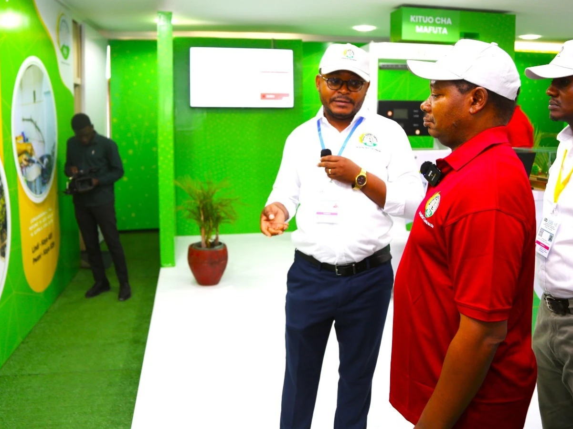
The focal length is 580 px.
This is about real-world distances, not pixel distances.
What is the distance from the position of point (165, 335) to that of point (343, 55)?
255 centimetres

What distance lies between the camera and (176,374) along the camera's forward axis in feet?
11.1

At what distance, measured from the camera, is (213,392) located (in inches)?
125

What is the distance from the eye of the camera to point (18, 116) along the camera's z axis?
13.5 ft

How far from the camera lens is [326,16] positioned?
6.25 metres

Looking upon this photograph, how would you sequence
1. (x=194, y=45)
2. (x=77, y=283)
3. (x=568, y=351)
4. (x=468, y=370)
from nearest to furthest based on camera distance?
(x=468, y=370), (x=568, y=351), (x=77, y=283), (x=194, y=45)

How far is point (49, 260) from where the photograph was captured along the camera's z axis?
482 centimetres

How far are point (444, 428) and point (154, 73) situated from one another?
7.22m

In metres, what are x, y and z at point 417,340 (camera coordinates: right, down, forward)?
(0.31, 0.29, 1.35)

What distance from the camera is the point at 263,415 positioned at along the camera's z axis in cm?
291

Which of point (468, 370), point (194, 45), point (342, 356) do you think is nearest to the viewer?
point (468, 370)

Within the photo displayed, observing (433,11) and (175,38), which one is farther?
(175,38)

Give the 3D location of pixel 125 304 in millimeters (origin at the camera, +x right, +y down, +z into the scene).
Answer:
(-1377, 773, 4935)

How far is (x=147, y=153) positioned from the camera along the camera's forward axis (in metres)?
7.88

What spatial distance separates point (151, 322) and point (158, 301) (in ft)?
1.73

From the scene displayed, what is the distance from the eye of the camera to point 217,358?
3612mm

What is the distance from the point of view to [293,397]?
225 centimetres

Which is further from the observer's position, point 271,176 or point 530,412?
point 271,176

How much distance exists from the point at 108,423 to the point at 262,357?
1.02 meters

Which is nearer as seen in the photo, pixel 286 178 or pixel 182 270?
pixel 286 178

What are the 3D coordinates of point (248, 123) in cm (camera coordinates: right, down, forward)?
(-49, -119, 750)

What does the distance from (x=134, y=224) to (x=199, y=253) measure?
3242 millimetres

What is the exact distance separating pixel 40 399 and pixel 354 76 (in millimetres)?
2495
